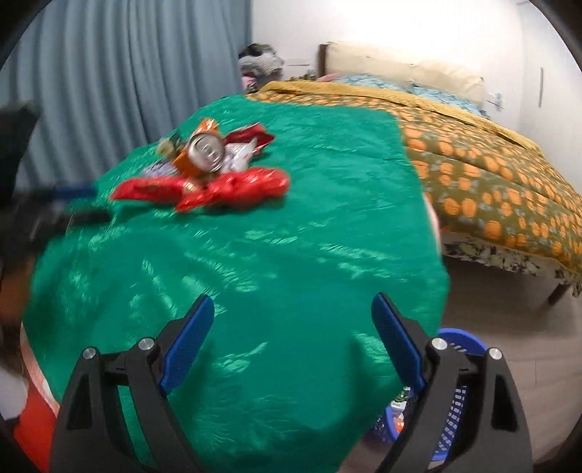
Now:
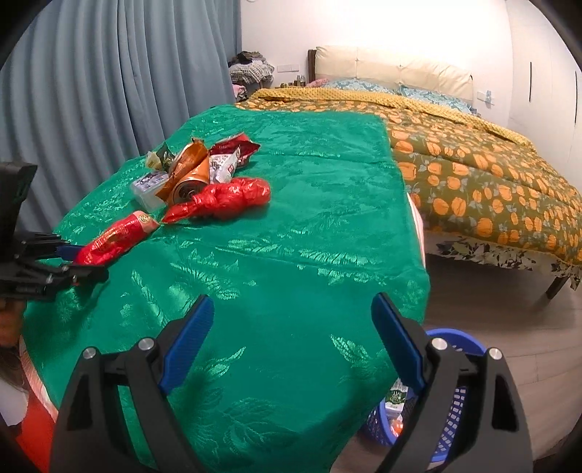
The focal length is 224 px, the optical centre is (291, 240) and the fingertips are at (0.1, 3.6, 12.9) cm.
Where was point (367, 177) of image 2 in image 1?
[383, 173]
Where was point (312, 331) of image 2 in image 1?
[333, 326]
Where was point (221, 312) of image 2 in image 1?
[239, 305]
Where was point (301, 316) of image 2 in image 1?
[322, 310]
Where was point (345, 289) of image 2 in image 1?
[366, 284]
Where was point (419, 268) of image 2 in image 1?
[438, 266]
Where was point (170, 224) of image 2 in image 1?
[184, 212]
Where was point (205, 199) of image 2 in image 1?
[221, 188]
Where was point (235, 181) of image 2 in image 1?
[252, 170]
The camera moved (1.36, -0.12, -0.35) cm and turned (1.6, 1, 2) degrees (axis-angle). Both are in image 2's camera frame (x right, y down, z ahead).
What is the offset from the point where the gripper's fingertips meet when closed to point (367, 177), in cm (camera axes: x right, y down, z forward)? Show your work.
In image 1: (383, 173)
Lens distortion: small
Corrected for the turn = (383, 173) rotated by (-1.6, -1, -2) degrees = (376, 177)
Shift in x = 376 - 367 = 9 px, too small to triangulate
Depth by eye ~ 29.9 cm
Right of the camera ~ 11.0 cm
Down from the camera ~ -9.0 cm
From the fingertips = (right, down, depth) - fingertips = (11.0, -9.0, 29.9) - (0.1, 3.6, 12.9) = (10.9, -12.6, 17.0) cm
Would the fingertips close on that exact spot? no
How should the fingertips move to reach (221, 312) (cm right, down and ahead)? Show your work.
In image 1: (239, 305)
Lens distortion: too large to triangulate
Depth by eye ~ 15.1 cm
Right of the camera ~ -5.1 cm
Down from the camera ~ 5.2 cm
From the fingertips = (right, down, depth) - fingertips = (-5.1, 5.2, 15.1) - (0.1, 3.6, 12.9) = (-5.2, 1.6, 2.2) cm
Would the fingertips close on that exact spot? no
